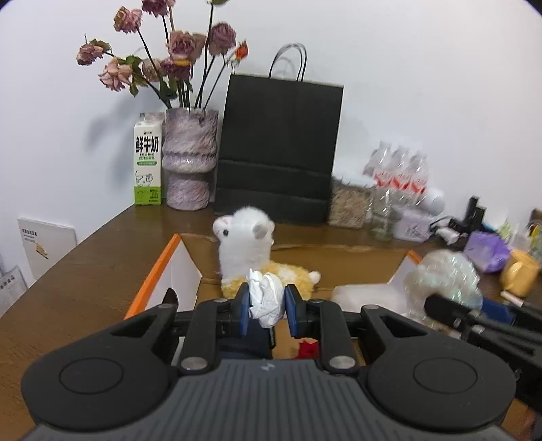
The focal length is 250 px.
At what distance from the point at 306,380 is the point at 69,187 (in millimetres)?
964

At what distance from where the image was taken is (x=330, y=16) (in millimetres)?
490

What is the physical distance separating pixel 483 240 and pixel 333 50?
613 millimetres

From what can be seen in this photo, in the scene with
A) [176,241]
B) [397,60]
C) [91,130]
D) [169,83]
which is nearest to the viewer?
[176,241]

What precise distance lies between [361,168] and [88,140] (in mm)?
839

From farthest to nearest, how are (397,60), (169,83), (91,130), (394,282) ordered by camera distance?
(91,130)
(397,60)
(169,83)
(394,282)

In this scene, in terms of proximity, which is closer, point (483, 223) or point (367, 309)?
point (367, 309)

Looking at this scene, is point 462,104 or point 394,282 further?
point 462,104

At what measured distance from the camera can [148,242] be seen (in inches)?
16.67

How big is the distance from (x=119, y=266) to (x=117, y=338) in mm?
337

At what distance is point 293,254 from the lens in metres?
0.325

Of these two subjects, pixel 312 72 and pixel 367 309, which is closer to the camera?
pixel 367 309

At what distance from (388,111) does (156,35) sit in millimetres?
686

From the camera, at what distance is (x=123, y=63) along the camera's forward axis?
37.2cm

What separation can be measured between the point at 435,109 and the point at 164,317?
816 mm

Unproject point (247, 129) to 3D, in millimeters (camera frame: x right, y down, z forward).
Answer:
(-48, -211, 521)

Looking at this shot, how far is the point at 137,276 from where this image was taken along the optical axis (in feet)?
1.073

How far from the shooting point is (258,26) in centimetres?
51.1

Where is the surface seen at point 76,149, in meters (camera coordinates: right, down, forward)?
(-0.637, -0.256, 0.630)

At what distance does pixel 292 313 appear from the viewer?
105 mm

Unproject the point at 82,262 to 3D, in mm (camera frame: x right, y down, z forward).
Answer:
(-304, 58, 327)

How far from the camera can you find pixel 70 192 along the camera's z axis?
685 mm

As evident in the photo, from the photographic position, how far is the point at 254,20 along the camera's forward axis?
50.3 cm
